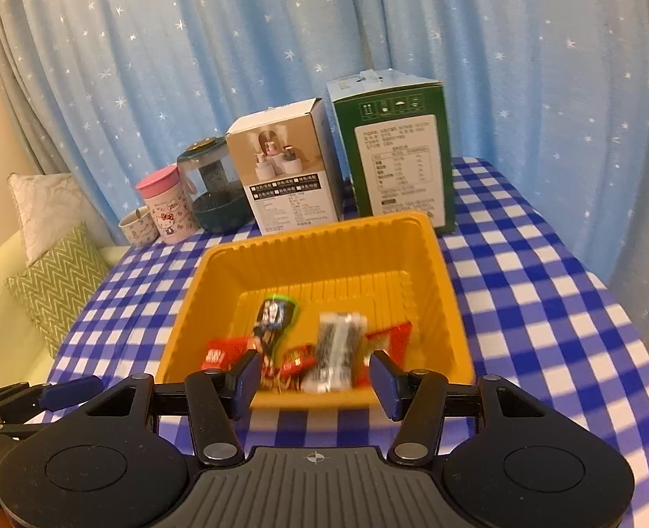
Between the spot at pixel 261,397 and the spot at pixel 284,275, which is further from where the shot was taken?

the spot at pixel 284,275

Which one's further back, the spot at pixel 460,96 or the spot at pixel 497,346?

the spot at pixel 460,96

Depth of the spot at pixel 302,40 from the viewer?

roughly 0.509 metres

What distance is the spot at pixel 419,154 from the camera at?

roughly 0.356 metres

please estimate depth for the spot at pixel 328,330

roughly 0.317 metres

